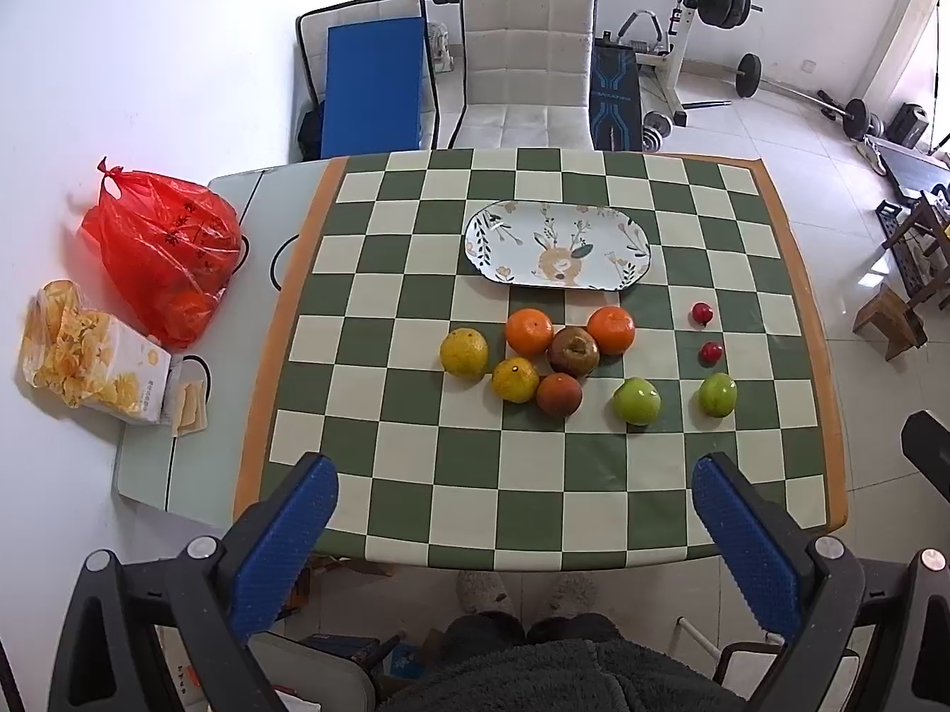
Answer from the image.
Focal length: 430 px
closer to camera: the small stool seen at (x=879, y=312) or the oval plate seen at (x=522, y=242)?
oval plate
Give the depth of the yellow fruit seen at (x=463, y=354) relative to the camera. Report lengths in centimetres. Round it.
52
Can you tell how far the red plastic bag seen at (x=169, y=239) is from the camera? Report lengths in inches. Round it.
19
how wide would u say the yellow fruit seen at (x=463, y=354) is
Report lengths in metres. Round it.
0.06
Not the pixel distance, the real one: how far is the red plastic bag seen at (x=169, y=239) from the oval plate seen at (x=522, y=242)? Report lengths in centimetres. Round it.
55
